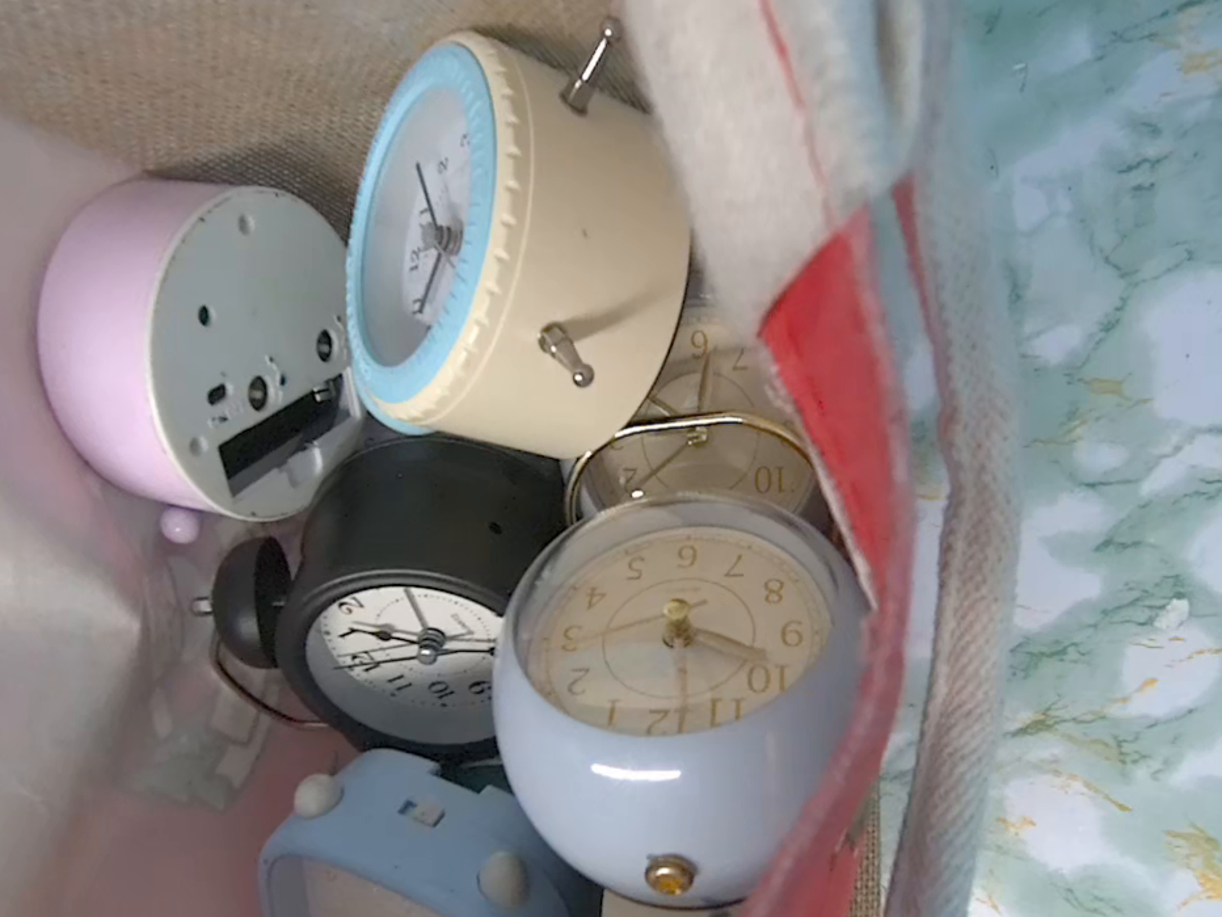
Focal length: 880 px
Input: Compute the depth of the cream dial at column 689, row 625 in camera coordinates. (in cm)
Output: 19.1
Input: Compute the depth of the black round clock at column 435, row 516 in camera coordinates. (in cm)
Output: 23.2
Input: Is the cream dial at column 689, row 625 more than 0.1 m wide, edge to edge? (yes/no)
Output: No.
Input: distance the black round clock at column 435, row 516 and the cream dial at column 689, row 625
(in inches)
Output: 3.2
